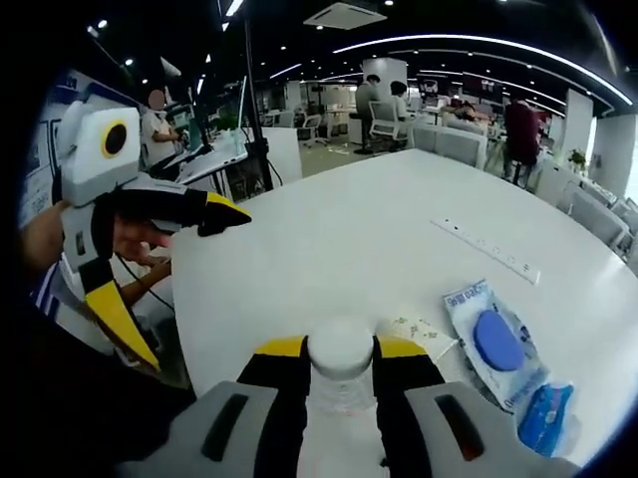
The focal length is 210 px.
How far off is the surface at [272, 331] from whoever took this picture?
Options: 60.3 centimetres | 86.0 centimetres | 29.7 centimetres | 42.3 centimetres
29.7 centimetres
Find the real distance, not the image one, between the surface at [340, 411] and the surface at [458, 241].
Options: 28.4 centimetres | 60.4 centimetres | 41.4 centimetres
41.4 centimetres
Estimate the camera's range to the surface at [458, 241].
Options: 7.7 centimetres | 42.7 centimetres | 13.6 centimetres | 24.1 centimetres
42.7 centimetres
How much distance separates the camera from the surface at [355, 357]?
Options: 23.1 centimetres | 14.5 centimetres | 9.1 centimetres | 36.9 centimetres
9.1 centimetres
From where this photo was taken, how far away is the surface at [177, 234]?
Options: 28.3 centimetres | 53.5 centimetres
53.5 centimetres
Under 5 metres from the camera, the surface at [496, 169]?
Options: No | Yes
Yes
